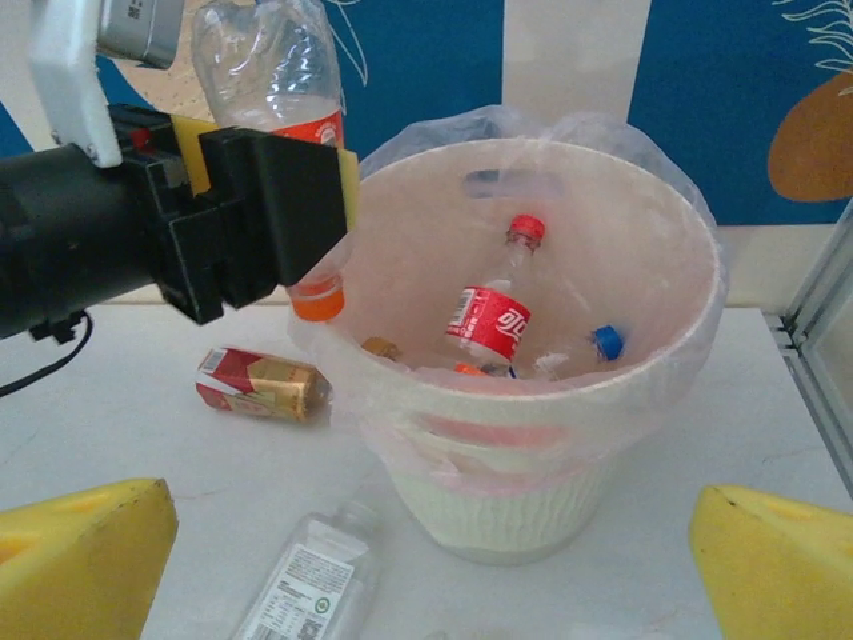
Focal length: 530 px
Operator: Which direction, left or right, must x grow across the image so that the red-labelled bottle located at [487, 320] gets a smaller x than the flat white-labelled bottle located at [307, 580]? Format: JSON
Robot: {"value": "left"}
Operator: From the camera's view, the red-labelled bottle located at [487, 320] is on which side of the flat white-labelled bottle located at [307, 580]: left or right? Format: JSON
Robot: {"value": "right"}
